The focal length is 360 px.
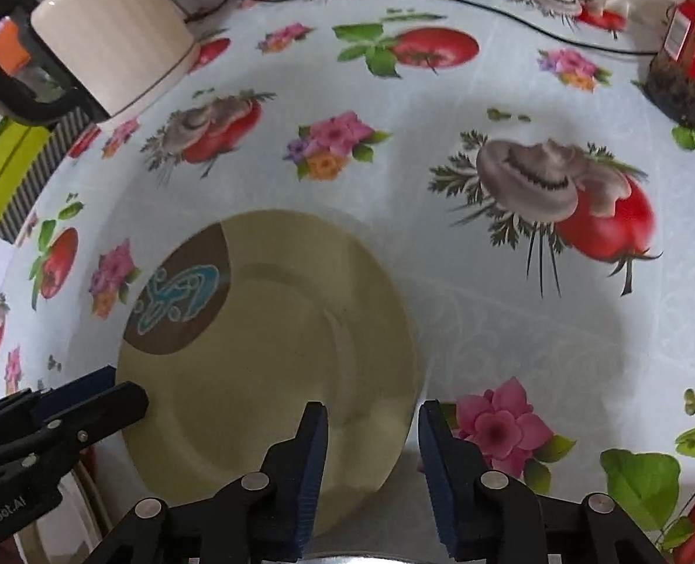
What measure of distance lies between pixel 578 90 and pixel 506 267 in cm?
14.8

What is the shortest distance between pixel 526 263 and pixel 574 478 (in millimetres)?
93

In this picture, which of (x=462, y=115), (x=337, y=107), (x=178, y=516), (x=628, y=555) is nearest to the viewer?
(x=628, y=555)

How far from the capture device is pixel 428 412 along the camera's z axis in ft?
0.340

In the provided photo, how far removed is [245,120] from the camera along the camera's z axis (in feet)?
0.749

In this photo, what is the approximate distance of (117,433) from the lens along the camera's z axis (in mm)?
165

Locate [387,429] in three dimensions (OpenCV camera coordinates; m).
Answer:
(0.013, 0.049, 0.113)

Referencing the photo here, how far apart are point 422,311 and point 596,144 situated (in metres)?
0.141

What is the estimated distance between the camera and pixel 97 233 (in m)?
0.234

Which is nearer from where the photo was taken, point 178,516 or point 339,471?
point 178,516

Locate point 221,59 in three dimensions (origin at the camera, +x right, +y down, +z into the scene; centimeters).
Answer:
(-12.4, -21.8, 28.6)

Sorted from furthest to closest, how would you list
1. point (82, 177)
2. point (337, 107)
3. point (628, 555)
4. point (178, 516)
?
1. point (82, 177)
2. point (337, 107)
3. point (178, 516)
4. point (628, 555)

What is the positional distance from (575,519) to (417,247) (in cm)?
12.5

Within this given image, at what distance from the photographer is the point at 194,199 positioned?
210 millimetres

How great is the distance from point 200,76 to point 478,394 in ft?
1.131

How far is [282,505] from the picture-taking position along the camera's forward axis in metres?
0.067

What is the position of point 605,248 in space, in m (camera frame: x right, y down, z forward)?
(0.118, -0.019, 0.135)

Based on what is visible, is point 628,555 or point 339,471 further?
point 339,471

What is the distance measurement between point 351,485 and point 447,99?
206 millimetres

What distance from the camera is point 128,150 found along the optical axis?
26.6cm

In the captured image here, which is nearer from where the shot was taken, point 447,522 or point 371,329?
point 447,522

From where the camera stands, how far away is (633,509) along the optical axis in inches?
3.52

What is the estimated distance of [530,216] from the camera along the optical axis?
150 mm
